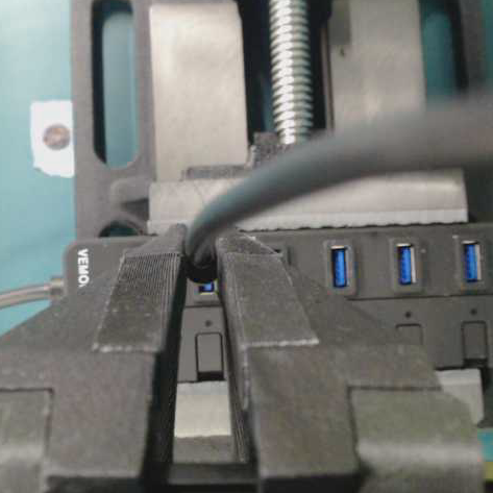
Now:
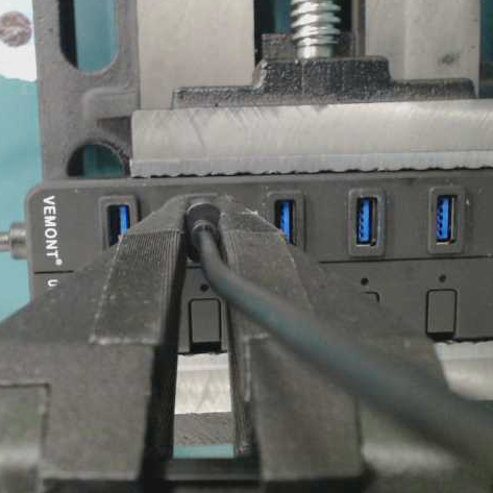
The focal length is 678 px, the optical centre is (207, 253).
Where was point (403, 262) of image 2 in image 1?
[374, 301]
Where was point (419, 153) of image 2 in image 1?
[380, 212]
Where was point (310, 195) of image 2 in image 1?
[292, 246]
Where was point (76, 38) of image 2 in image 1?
[106, 143]
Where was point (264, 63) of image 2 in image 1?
[253, 147]
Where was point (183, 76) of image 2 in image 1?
[191, 162]
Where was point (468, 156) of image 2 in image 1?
[420, 214]
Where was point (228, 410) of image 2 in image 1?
[230, 430]
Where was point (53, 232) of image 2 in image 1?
[85, 279]
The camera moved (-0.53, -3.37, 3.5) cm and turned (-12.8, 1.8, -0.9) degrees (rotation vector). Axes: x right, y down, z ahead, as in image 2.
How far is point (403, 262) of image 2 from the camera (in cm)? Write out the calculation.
In image 1: (374, 301)
Lens distortion: small
Without the rotation = (374, 301) rotated by (12.8, -1.8, 0.9) degrees = (353, 151)
Disparity in y = 151 - 262 = -111 px
Pixels from centre = 151 - 253 = -102 px
Depth = (focal length * move down - pixels from centre * move ahead) / disparity = (678 * (-3.37) - (-102) * 3.5) / (-111) = (-2284.86 - (-357)) / (-111) = -1927.86 / (-111) = 17.4 cm
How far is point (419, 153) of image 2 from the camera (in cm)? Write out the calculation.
In image 1: (380, 212)
Lens distortion: small
Without the rotation = (380, 212) rotated by (12.8, -1.8, 0.9) degrees = (366, 59)
Disparity in y = 59 - 153 = -94 px
Pixels from centre = 59 - 253 = -194 px
Depth = (focal length * move down - pixels from centre * move ahead) / disparity = (678 * (-3.37) - (-194) * 3.5) / (-94) = (-2284.86 - (-679)) / (-94) = -1605.86 / (-94) = 17.1 cm
